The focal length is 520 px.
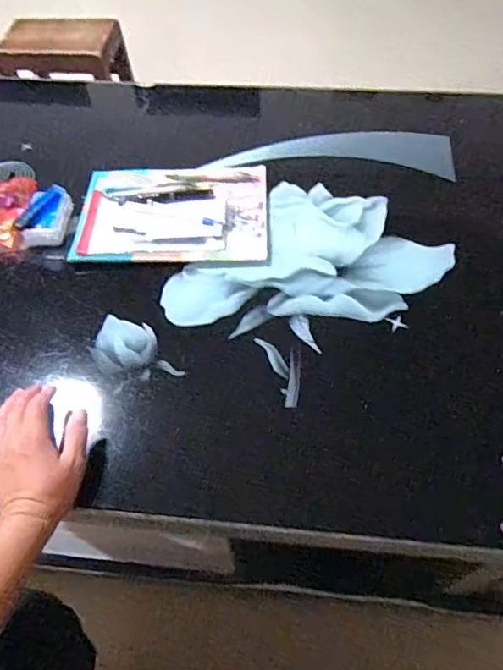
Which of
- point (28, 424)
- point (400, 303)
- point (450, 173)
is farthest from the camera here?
point (450, 173)

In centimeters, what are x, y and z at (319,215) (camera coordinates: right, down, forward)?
(9.6, -16.8, 72.5)

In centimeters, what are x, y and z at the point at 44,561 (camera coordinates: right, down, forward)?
(-28.0, 30.6, 69.7)

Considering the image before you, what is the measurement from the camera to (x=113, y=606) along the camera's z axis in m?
0.752

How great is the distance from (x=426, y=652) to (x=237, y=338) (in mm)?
518

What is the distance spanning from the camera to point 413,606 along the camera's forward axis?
29.29 inches

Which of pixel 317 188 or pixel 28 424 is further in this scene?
pixel 317 188

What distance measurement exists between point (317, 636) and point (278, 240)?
1.941 feet

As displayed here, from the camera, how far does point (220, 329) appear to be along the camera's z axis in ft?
2.052

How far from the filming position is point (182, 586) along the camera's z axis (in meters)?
0.793

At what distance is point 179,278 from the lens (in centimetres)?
66.9

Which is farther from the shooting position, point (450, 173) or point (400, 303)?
point (450, 173)

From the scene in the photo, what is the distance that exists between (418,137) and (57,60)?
1045 millimetres

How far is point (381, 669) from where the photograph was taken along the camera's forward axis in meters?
0.737

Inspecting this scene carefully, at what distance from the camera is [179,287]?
2.173 feet

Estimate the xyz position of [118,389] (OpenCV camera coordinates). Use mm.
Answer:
(-150, 62, 580)

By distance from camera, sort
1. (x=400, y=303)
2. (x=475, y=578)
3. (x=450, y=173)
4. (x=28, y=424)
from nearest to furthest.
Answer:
(x=28, y=424) < (x=400, y=303) < (x=475, y=578) < (x=450, y=173)

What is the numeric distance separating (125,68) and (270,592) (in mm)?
1429

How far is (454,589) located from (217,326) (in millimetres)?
500

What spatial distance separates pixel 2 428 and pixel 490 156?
2.466 feet

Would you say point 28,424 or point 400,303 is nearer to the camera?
point 28,424

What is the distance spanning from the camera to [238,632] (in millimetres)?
792

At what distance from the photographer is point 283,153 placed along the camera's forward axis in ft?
2.629
